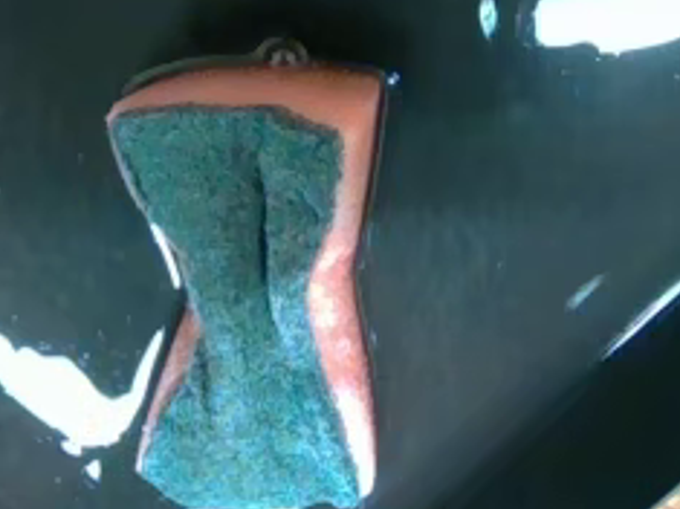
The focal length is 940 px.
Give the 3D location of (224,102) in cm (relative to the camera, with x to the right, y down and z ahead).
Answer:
(-2.1, -2.8, 16.8)

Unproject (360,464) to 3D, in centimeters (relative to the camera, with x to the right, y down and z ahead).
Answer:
(0.4, 4.4, 20.3)

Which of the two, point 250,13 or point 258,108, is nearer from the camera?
point 258,108

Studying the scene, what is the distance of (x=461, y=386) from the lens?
0.225 metres

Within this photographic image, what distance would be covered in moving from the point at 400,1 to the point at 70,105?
0.073 m

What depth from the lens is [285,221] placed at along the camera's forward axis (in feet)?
0.568

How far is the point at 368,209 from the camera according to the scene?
20.7cm

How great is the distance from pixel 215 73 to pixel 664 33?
9.2 centimetres

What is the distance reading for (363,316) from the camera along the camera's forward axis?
0.218m

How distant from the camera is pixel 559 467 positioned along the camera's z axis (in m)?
0.217

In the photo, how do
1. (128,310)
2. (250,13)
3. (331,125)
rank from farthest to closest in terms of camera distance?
(128,310)
(250,13)
(331,125)

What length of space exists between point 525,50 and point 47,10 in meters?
0.099

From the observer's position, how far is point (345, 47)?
193 mm

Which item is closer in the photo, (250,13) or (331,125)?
(331,125)

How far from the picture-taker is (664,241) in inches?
8.21

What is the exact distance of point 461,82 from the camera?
0.642 ft

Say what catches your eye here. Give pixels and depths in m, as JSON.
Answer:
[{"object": "sponge", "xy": [250, 296], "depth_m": 0.181}]

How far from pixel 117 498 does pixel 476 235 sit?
0.111m
